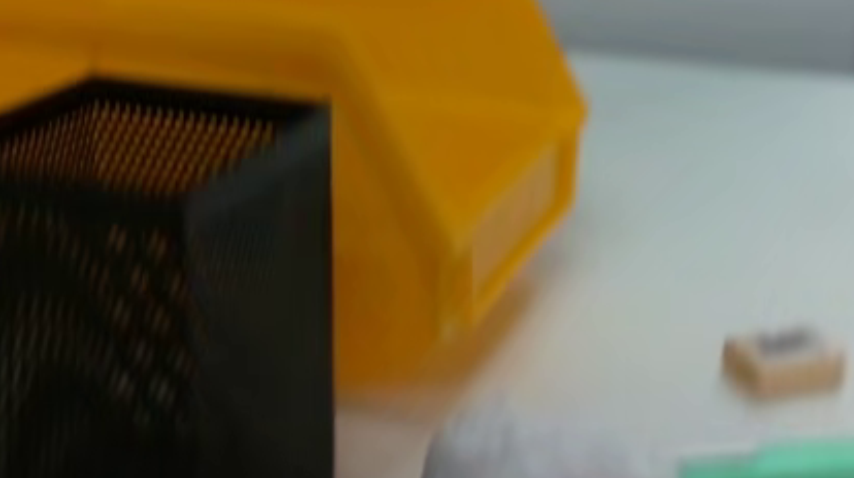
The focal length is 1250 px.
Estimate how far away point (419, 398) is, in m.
0.395
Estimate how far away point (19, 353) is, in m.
0.276
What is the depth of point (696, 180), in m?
0.583
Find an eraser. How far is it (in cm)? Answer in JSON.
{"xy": [772, 363], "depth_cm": 39.3}
